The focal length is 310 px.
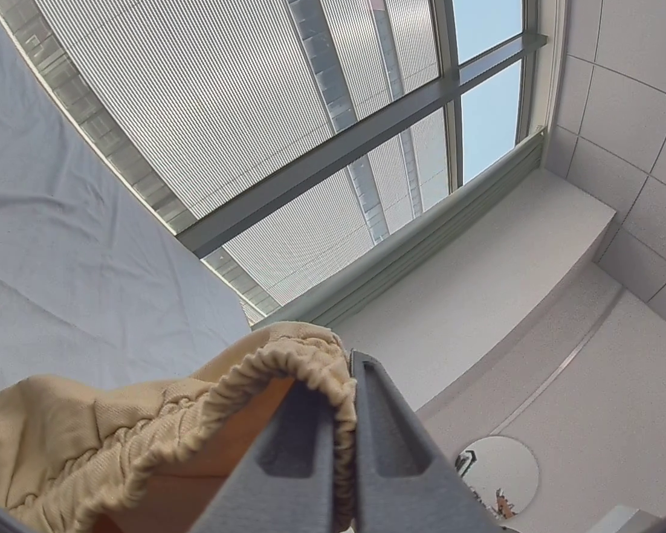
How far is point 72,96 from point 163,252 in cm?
62.9

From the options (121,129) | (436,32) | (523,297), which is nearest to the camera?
(121,129)

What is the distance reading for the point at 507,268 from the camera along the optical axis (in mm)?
2122

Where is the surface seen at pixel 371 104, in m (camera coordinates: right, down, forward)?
(0.201, -0.815, 1.437)

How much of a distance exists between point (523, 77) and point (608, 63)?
66.0cm

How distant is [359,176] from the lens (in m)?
1.615

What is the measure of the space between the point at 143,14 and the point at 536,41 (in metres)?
2.329

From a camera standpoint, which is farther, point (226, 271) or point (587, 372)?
point (587, 372)

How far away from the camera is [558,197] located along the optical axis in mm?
2258

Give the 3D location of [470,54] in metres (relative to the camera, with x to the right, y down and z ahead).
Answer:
(0.853, -1.249, 1.509)

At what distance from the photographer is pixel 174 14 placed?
750mm

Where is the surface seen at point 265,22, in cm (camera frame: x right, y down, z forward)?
(-26.0, -88.9, 91.9)

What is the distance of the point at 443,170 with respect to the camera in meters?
2.004

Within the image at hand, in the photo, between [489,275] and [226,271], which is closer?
[226,271]

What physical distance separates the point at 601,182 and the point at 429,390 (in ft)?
6.868

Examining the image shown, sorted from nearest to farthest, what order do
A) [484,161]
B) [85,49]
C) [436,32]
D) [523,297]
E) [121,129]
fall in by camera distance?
[85,49] → [121,129] → [436,32] → [523,297] → [484,161]

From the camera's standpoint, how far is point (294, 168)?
4.693 feet

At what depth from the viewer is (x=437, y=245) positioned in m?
2.252

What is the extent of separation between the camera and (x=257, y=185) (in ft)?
4.711

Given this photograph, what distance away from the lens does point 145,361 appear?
0.625 meters

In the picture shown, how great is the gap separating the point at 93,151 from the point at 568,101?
9.306 ft

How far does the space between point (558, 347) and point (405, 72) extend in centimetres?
261.2

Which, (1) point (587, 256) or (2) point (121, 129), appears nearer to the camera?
(2) point (121, 129)
